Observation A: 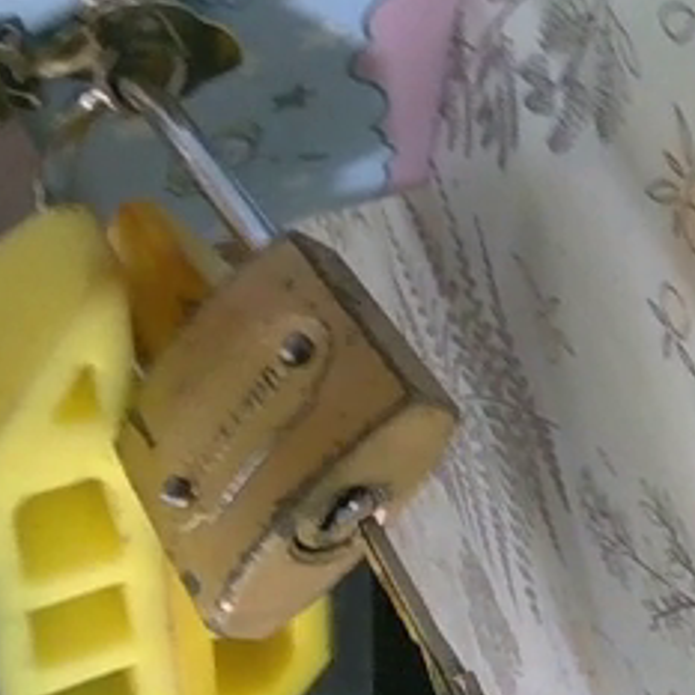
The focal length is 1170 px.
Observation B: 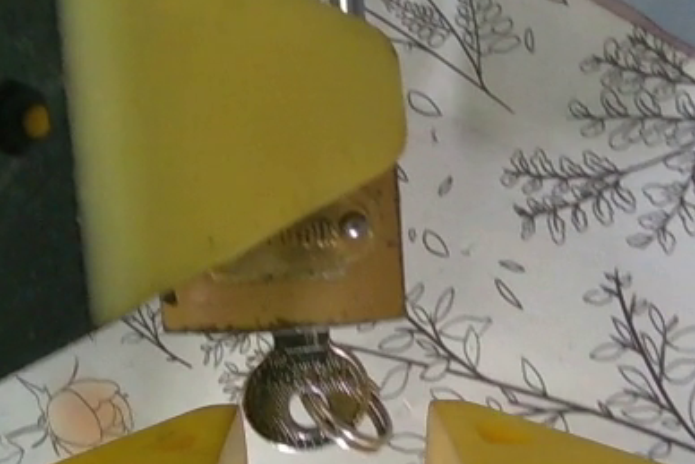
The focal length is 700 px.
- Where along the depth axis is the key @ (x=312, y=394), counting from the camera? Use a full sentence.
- In camera coordinates, the key @ (x=312, y=394) has a depth of 0.087 m.
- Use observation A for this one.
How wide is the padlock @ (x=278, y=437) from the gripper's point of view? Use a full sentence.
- The true width of the padlock @ (x=278, y=437) is 0.031 m.
